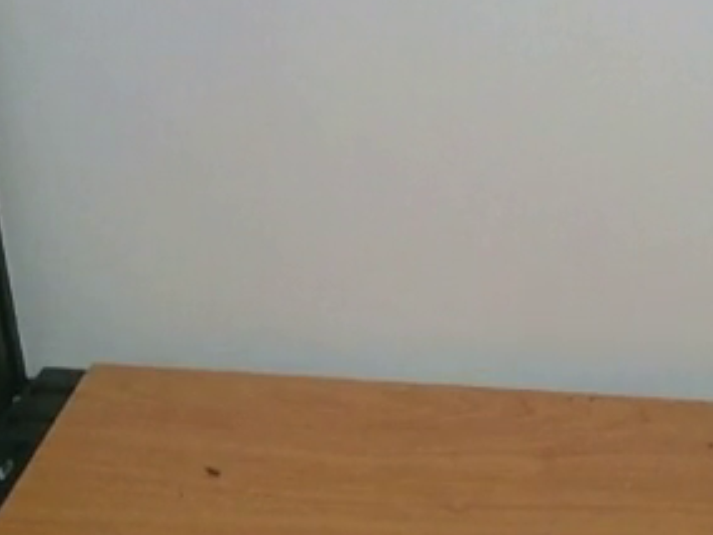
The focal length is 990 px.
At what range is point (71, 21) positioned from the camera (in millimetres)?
473

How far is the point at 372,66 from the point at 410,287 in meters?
0.113

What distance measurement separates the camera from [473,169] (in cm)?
48.1

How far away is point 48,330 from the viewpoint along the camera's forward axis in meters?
0.541

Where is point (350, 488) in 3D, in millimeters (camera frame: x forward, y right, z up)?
(440, -3, -100)

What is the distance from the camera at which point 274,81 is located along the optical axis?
474mm

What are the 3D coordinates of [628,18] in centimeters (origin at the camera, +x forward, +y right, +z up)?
(44.7, 12.2, 11.1)

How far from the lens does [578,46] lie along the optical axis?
453 mm

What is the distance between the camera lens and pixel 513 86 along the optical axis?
46.3 centimetres

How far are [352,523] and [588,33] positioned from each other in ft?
0.796

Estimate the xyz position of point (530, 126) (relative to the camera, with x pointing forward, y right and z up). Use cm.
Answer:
(47.0, 8.3, 6.6)

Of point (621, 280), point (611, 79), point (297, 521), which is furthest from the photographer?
point (621, 280)

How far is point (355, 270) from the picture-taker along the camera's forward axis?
0.508 meters

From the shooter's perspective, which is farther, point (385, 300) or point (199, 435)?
point (385, 300)

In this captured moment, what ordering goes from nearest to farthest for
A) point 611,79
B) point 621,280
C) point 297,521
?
point 297,521 < point 611,79 < point 621,280

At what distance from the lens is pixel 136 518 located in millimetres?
418

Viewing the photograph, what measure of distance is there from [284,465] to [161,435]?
0.217 ft

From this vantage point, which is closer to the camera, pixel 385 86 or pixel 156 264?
pixel 385 86

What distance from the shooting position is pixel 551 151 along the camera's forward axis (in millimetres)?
474

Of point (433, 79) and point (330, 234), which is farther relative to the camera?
point (330, 234)

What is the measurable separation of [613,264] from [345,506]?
0.183 metres

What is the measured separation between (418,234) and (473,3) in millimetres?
114

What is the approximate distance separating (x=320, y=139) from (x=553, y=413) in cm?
18.1
